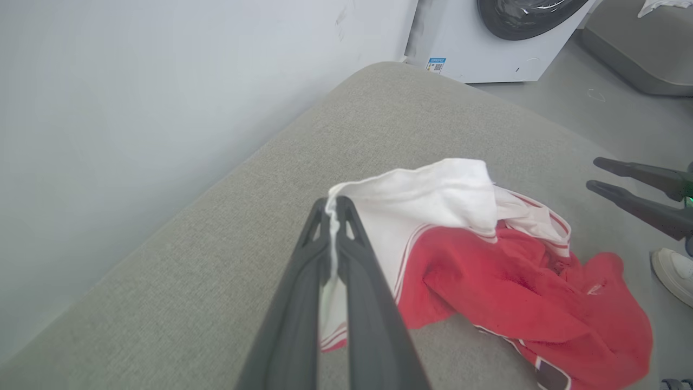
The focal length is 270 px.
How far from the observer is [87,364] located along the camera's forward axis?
198mm

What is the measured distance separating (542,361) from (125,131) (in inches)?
19.69

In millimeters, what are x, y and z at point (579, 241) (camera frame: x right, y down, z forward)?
(294, 69, 322)

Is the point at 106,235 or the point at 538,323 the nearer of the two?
the point at 538,323

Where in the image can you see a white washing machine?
[487,54]

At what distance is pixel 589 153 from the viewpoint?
0.439 metres

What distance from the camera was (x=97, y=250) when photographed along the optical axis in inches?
14.59

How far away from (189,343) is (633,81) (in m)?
2.078

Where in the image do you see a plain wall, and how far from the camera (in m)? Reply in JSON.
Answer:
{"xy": [136, 108], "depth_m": 0.321}

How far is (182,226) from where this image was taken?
28.7 centimetres

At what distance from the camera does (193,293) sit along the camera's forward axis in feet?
0.781

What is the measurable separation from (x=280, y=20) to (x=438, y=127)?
0.308 metres

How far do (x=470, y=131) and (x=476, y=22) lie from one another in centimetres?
70.9

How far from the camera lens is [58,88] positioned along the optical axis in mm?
250

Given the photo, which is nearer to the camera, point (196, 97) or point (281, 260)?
point (281, 260)

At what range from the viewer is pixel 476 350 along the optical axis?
227 millimetres

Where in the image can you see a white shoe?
(673, 273)

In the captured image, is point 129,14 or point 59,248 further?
point 59,248

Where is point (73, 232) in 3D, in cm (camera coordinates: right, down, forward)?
(-35.9, 6.1, 33.3)

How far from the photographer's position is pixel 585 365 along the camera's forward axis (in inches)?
7.81
